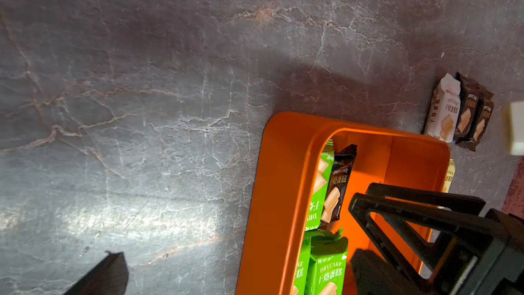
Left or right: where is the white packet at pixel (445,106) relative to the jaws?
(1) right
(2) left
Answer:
(1) right
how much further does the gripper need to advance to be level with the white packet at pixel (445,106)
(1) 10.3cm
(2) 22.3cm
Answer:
(2) 22.3cm
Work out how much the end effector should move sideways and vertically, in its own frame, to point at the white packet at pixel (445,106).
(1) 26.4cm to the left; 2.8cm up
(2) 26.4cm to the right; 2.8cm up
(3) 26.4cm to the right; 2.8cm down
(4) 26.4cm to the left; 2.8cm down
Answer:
(3) 26.4cm to the right; 2.8cm down
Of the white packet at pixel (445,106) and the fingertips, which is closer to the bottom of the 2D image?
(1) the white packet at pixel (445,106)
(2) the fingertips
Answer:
(2) the fingertips
